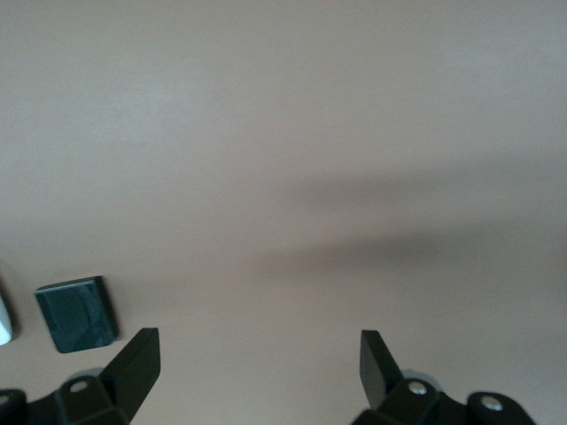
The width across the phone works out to 7.6 cm.
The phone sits 39.5 cm from the camera.
